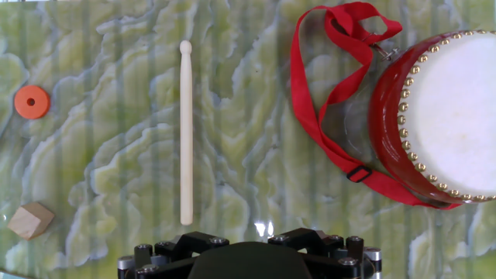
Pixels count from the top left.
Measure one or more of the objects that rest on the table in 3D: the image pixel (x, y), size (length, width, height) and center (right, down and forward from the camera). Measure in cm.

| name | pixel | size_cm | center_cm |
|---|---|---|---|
| wooden block | [31, 220] | [3.7, 3.7, 3.2] | [-25.9, 9.8, 42.9] |

